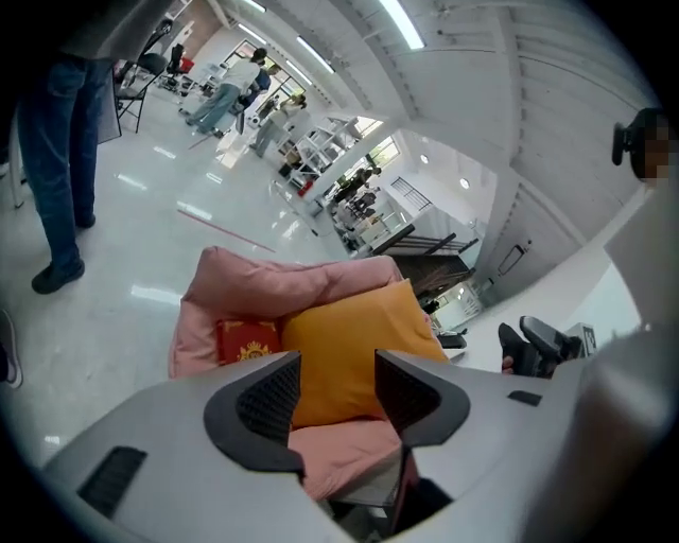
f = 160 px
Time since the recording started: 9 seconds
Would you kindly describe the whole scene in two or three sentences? This is a wide-angle view past two dark-tipped gripper jaws toward a pink padded seat with an orange-yellow cushion and a red item with a gold design. Behind it is a large room with a shiny pale floor, a white ceiling with strip lights, and shelves and equipment. Several people are standing in the room, including someone in blue jeans on the left.
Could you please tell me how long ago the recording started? 9 seconds ago.
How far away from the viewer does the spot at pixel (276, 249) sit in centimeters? 161.9 centimeters
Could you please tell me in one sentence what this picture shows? A gripper is positioned above a soft pink seat holding a cushion and a red item, in a bright indoor space with several people in the background.
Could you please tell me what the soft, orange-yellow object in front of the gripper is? It is a cushion.
